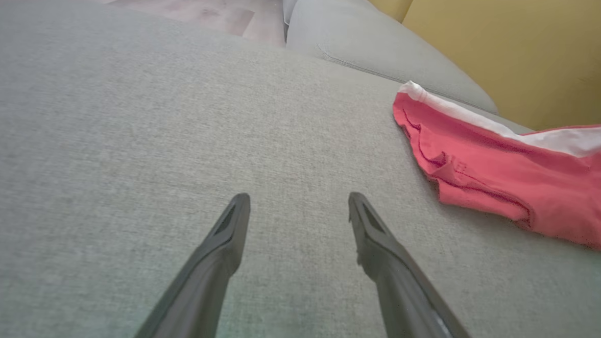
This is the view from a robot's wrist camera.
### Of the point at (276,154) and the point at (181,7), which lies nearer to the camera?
The point at (276,154).

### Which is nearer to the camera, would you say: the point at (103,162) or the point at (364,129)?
The point at (103,162).

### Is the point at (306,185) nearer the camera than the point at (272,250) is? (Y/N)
N.

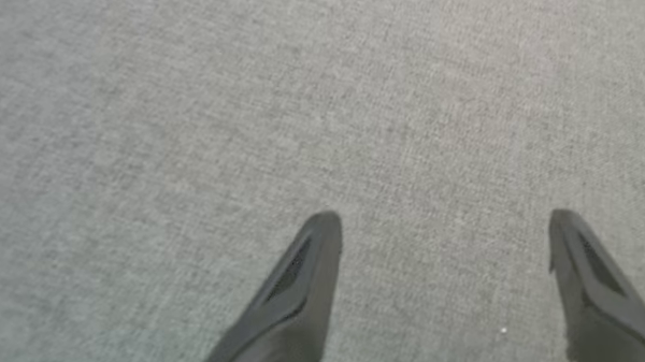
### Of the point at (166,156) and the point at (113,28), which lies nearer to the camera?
The point at (166,156).

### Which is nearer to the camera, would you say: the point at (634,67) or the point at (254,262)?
The point at (254,262).

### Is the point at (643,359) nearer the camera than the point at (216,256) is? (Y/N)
Y.

